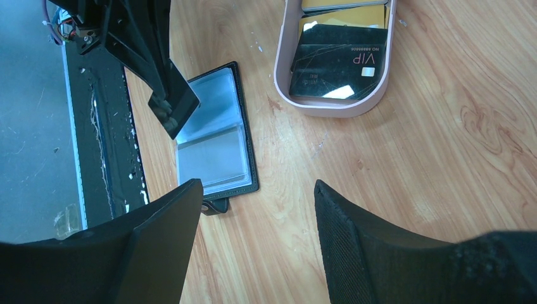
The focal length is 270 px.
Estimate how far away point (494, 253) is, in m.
0.035
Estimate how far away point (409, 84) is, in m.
0.251
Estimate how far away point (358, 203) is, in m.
0.253
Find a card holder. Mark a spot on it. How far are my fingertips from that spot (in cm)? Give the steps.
Where the fingertips would meet: at (255, 186), depth ≈ 14.9 cm
Card holder: at (215, 149), depth ≈ 31.3 cm
Forward = object depth - fingertip depth = 31.3 - 14.9 = 16.4 cm
Right of the fingertips ≈ -5.2 cm
Down from the fingertips ≈ -2.1 cm
Straight-line distance = √(forward² + right² + down²) = √(16.4² + (-5.2)² + (-2.1)²) = 17.3 cm
